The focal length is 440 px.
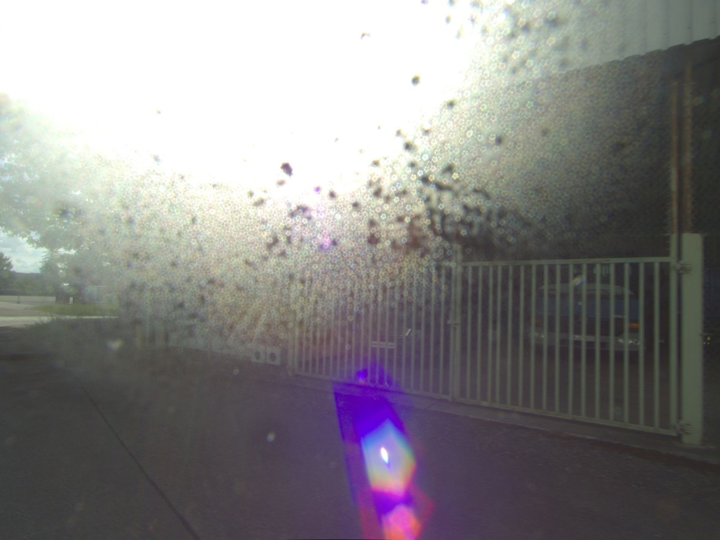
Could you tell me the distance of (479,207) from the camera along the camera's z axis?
16.2 meters

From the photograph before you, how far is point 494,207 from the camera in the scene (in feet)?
53.0

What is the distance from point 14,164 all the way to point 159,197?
1194 cm

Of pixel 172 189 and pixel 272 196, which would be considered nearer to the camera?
pixel 172 189

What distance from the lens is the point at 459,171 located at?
5999 mm

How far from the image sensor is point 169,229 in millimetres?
10908

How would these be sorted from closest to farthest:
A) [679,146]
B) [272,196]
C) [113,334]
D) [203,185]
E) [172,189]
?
1. [679,146]
2. [113,334]
3. [172,189]
4. [203,185]
5. [272,196]

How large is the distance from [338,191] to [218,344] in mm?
8025

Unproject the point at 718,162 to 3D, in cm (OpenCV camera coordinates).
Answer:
(873, -251, 1132)

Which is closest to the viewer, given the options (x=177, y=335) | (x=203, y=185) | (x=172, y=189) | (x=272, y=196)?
(x=177, y=335)

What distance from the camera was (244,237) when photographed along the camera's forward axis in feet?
42.5

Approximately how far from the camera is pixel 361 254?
60.5 ft

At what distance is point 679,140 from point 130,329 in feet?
32.7

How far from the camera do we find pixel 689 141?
4.75m

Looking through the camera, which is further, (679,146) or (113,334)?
(113,334)

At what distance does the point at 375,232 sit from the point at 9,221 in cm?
1385

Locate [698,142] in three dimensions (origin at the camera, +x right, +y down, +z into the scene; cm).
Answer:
(341, -123, 468)

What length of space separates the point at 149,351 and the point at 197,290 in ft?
7.79

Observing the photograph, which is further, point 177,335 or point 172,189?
point 172,189

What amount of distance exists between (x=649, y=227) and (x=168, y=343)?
16.7m

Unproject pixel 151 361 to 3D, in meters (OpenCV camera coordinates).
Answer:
(-4.06, 1.72, 8.37)

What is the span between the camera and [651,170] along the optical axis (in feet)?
39.3

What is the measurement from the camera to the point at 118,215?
1673 centimetres
